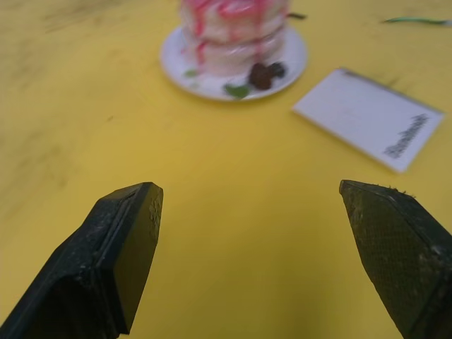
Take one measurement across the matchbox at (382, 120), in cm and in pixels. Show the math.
Physical size ≈ 8.5 cm
Edges: (319, 83), (424, 145)
Size in pixels = √((424 − 319)² + (145 − 83)²) = 122 px
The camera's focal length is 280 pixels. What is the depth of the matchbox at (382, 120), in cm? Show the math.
Distance = focal length × physical size / size in pixels = 280 × 8.5 / 122 = 19.5 cm
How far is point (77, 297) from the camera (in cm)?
5.7
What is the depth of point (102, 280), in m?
0.058
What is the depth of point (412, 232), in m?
0.064
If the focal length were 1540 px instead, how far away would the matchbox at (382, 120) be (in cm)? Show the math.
Distance = focal length × physical size / size in pixels = 1540 × 8.5 / 122 = 107.3 cm
